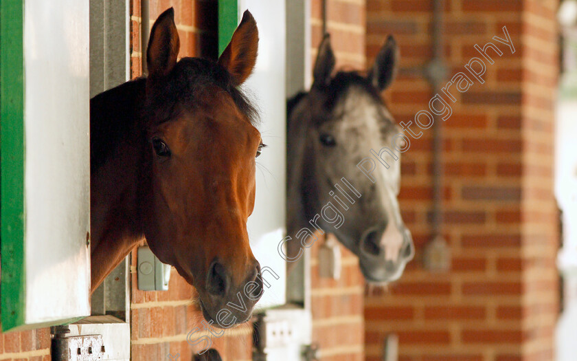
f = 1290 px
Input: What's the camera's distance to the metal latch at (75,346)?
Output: 2.7 metres.
